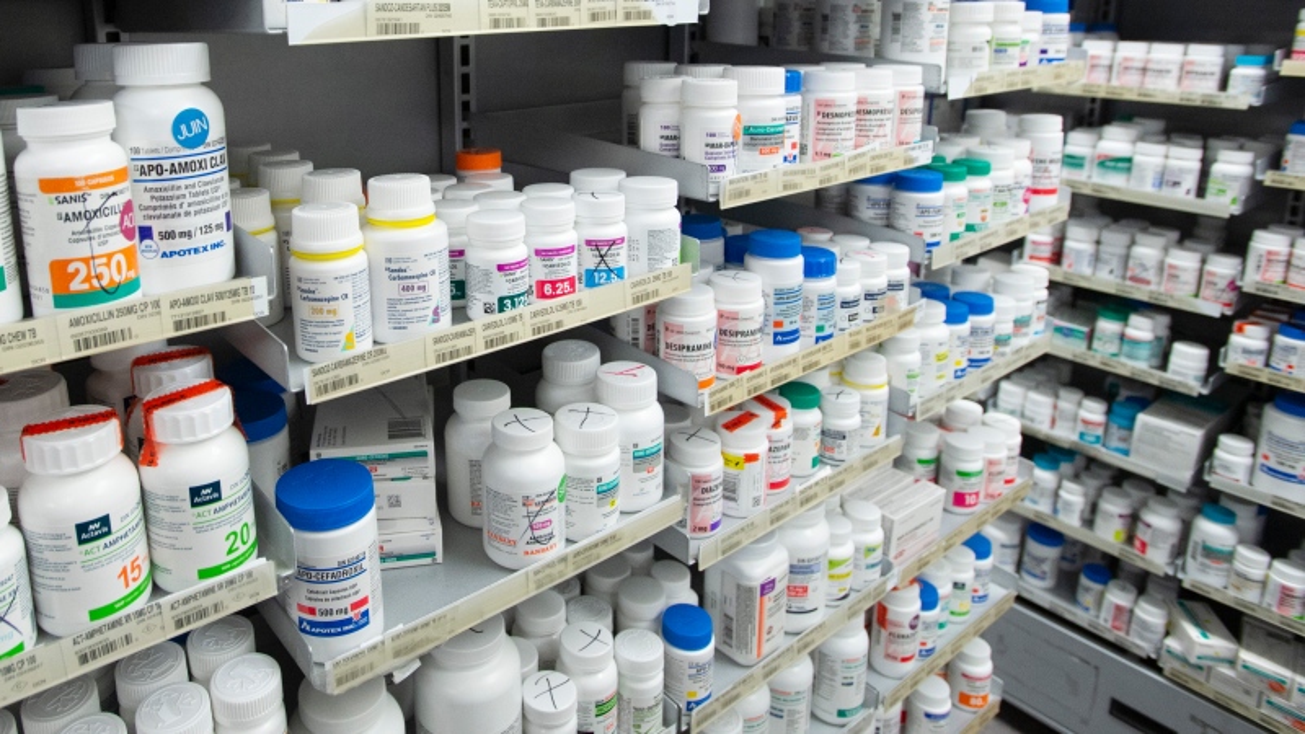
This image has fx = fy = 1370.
Tell me: the pharmacy shelf at pixel (442, 343) or the small white medicine bottle at pixel (82, 521), which is nearer the camera?
the small white medicine bottle

Please report the distance between the lens and the white plastic pill bottle at pixel (175, 163).
0.665 m

Camera-to-white bottle cap at pixel (74, 441) range?
0.658 m

What's the distance to the spot at (522, 59) from the camera position?
1.059 m

Report the point-to-point distance between the white bottle cap at pixel (74, 441) and the stack of boxes at pixel (390, 464).
0.222 m

What distance is the spot at (385, 318) from the camera at?
0.750 m

camera to the stack of boxes at pixel (390, 464) distance pls
0.846 m

